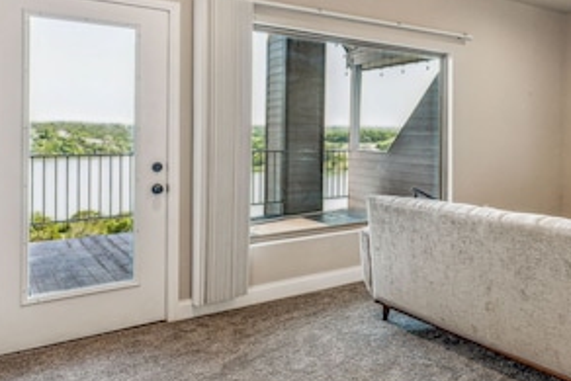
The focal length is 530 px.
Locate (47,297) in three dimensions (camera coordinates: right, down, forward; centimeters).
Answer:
(-127, 58, 349)

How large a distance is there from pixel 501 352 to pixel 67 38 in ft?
9.78

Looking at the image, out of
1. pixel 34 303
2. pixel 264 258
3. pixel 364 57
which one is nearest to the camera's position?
pixel 34 303

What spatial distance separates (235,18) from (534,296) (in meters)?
2.63

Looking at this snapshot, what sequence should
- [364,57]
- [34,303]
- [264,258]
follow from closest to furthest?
[34,303]
[264,258]
[364,57]

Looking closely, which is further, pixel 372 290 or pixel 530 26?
pixel 530 26

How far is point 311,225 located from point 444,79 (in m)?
1.85

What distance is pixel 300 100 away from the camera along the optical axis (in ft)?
17.3

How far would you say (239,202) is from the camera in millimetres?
3899

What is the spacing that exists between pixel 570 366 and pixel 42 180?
2967mm

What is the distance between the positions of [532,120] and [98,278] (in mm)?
4349

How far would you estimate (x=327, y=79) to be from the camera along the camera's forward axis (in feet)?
17.3

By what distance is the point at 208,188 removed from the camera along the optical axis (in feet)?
12.4

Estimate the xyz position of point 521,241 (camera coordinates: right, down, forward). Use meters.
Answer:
(1.09, 0.24, 2.31)

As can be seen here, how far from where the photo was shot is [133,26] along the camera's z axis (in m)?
3.53

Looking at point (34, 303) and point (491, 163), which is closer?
point (34, 303)

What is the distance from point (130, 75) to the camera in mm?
3565

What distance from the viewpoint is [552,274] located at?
218cm

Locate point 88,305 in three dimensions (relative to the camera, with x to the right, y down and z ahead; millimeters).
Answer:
(-1089, 652, 3602)

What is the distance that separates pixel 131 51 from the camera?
3.56m

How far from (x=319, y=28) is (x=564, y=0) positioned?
2.89 meters

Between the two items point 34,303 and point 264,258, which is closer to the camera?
point 34,303

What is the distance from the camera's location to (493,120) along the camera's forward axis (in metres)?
5.09
